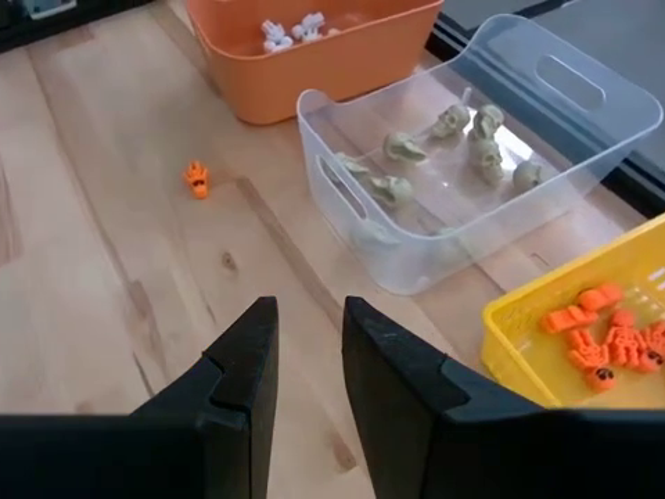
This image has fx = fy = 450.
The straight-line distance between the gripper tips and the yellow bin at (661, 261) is 28.2 cm.
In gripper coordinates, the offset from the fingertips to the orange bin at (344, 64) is 4.4 cm right, 6.7 cm up and 29.3 cm forward.
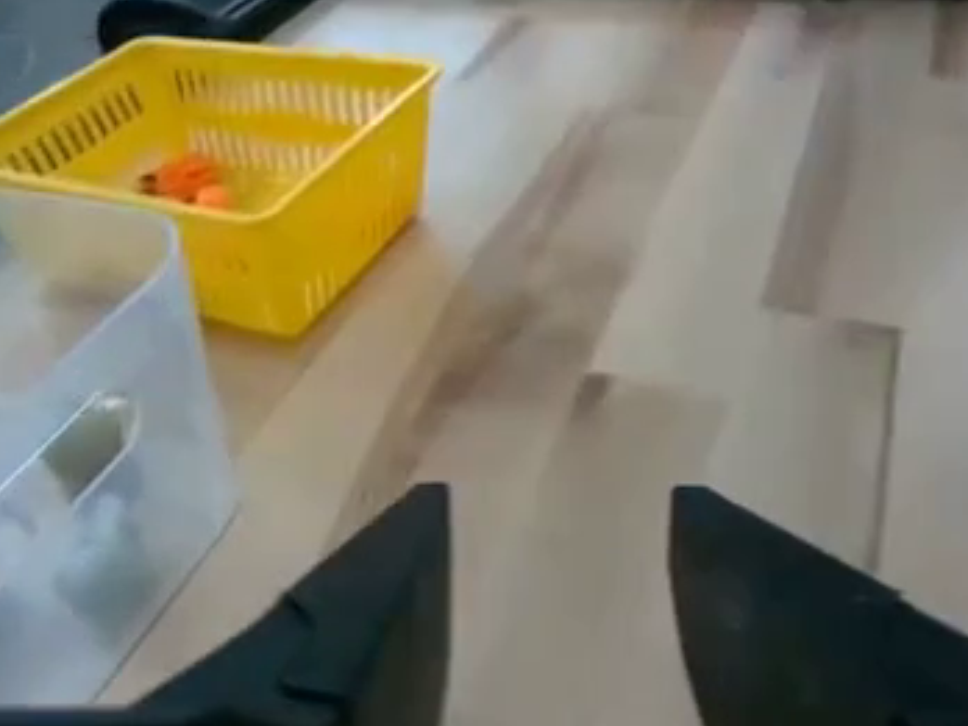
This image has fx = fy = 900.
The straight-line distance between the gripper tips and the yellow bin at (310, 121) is 29.0 cm.
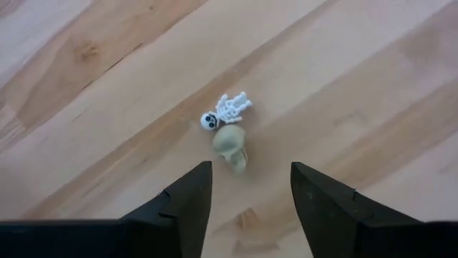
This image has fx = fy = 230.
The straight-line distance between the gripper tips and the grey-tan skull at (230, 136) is 4.4 cm.
